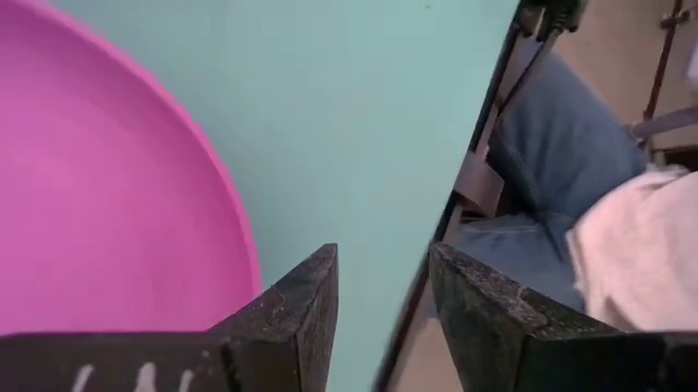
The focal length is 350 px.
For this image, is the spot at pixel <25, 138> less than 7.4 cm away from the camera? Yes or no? no
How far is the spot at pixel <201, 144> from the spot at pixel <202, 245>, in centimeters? Around 3.7 cm.
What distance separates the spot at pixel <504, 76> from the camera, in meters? The depth is 0.222 m.
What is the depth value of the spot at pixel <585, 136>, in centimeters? It's about 52.4 cm away.
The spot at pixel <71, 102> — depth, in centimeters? Around 11.4 cm.
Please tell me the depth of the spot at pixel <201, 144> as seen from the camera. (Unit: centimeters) 11.8 cm.
